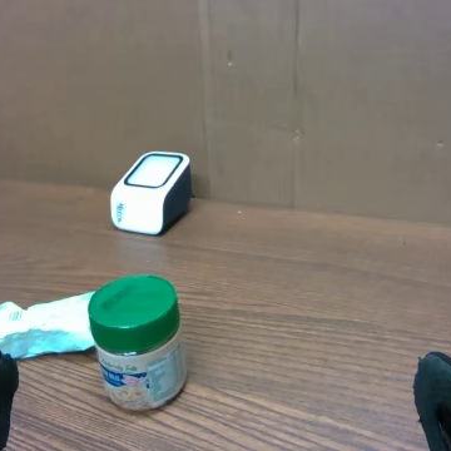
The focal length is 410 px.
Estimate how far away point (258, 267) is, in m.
0.494
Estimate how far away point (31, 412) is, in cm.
31.4
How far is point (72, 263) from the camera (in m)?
0.524
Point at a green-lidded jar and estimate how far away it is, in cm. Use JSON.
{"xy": [133, 307], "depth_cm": 29.3}
